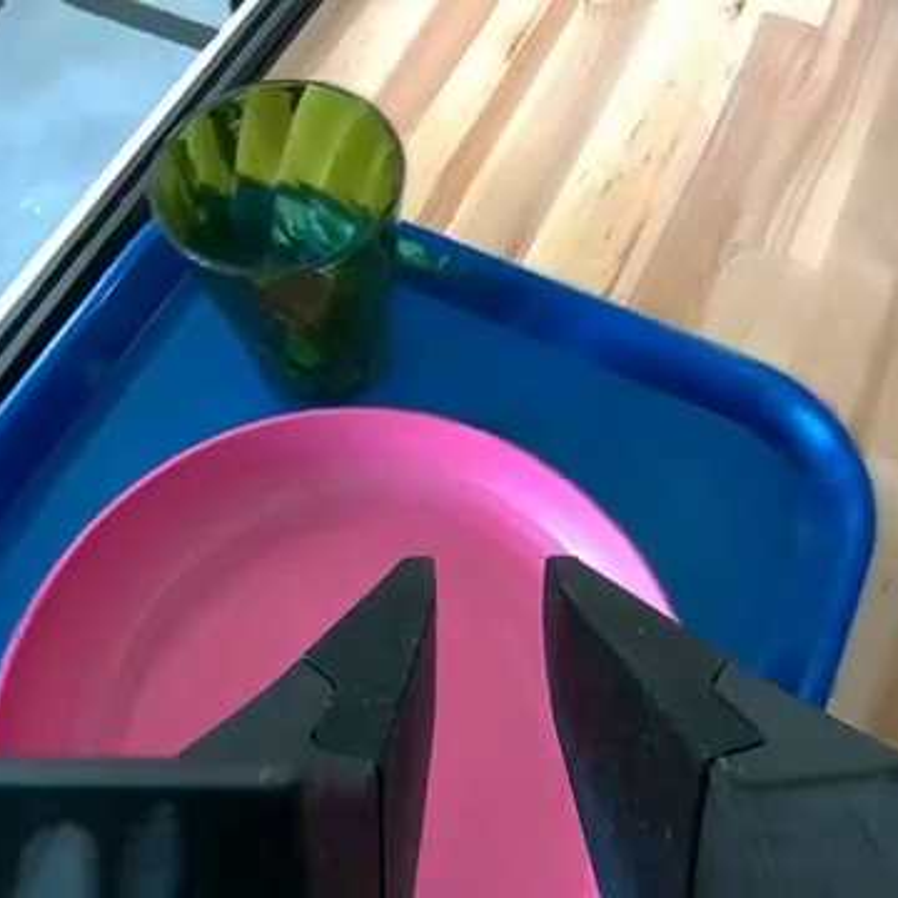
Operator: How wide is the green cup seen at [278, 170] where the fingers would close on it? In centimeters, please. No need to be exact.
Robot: 8 cm
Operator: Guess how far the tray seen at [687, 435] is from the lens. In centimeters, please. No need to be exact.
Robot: 36 cm
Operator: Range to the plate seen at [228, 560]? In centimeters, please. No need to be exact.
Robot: 33 cm
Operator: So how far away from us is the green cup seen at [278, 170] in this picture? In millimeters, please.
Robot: 329 mm
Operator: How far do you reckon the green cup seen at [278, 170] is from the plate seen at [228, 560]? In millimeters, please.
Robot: 159 mm
